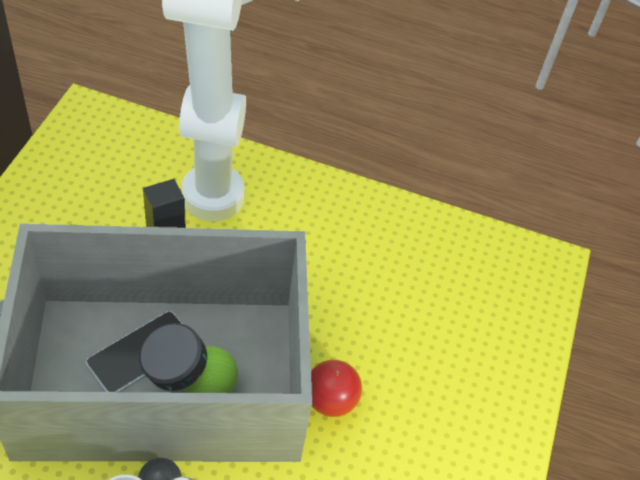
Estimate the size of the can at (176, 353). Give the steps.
Actual size ~ 8.2 cm
Opposite edges: (150, 380), (196, 334)
Apparent size = sqrt((196 - 150)**2 + (380 - 334)**2) = 65 px
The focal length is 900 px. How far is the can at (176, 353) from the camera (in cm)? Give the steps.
Distance from the camera = focal length * actual size / apparent size = 900 * 8.2 / 65 = 113.5 cm
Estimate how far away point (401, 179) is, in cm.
271.7
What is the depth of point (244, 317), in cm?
133.9
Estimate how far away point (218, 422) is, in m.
1.109
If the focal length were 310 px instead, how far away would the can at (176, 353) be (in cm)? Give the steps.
Distance from the camera = focal length * actual size / apparent size = 310 * 8.2 / 65 = 39.1 cm
